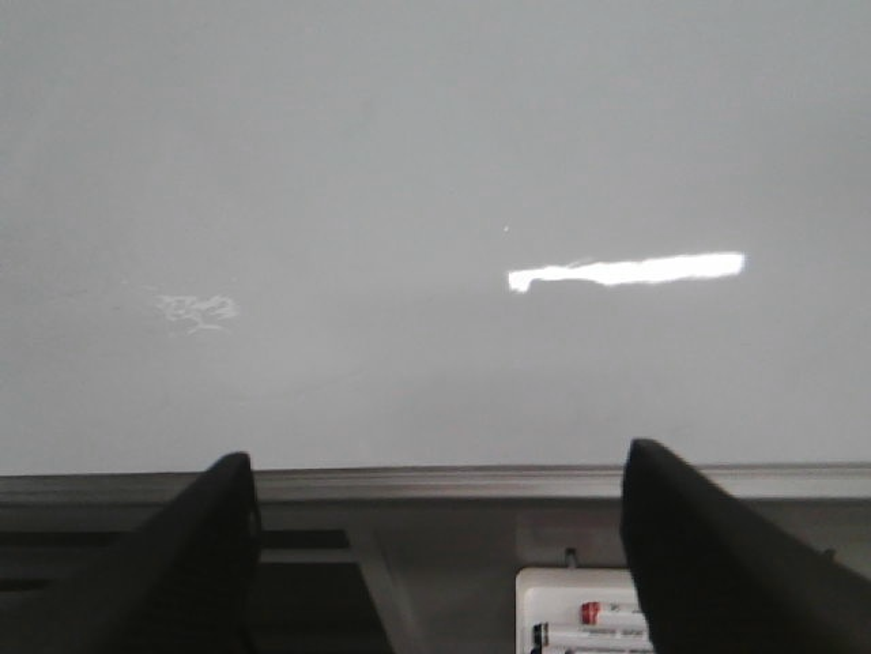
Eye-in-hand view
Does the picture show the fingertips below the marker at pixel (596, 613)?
no
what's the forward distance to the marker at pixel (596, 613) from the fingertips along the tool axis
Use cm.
24.4 centimeters
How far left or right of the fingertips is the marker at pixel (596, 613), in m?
right by 0.105 meters
